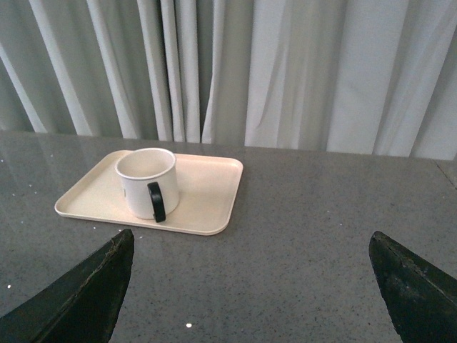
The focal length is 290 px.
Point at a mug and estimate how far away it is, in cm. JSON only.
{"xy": [159, 191], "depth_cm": 41.2}
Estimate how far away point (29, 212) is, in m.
0.49
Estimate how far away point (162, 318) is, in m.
0.33
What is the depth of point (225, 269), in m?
0.38
